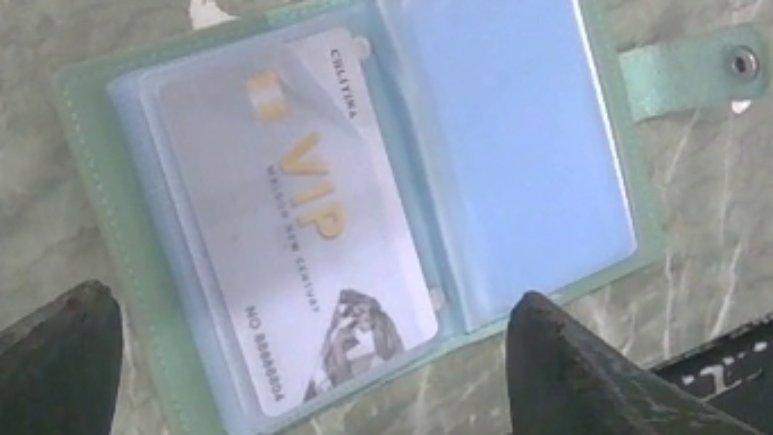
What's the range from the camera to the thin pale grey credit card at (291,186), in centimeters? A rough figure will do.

roughly 24 centimeters

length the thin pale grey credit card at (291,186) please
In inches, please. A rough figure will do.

roughly 3 inches

